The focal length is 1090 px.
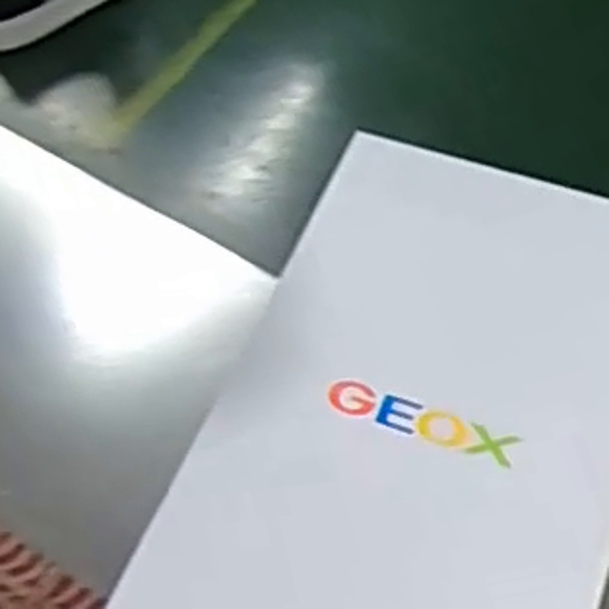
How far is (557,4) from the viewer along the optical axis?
92.3cm

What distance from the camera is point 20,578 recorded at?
1.973ft

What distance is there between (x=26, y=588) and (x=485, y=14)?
1.969ft

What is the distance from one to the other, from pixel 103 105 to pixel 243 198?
6.58 inches

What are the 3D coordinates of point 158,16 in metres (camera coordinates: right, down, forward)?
(-0.115, -0.226, 0.853)

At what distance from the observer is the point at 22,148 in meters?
0.767

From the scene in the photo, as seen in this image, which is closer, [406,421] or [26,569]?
[406,421]

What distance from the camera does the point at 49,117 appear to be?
827mm

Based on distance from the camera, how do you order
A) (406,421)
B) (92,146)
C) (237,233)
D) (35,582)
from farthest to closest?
1. (92,146)
2. (237,233)
3. (35,582)
4. (406,421)

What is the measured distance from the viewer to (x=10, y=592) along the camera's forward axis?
23.60 inches

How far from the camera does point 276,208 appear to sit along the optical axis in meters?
0.732

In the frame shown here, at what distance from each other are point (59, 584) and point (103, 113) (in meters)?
0.380

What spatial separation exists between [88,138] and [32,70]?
88 millimetres

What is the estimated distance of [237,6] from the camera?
0.855m

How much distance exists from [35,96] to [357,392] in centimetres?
47.0

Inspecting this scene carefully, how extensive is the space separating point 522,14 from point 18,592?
0.624 metres

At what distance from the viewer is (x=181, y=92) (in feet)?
2.702

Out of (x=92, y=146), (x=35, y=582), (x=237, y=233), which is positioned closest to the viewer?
(x=35, y=582)

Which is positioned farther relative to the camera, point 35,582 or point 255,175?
point 255,175

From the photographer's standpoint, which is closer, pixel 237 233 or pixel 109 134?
pixel 237 233

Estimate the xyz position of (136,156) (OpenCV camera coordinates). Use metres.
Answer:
(-0.121, -0.107, 0.789)

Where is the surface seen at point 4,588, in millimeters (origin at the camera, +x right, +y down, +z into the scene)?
(-160, 152, 601)

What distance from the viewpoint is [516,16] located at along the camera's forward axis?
0.928 meters
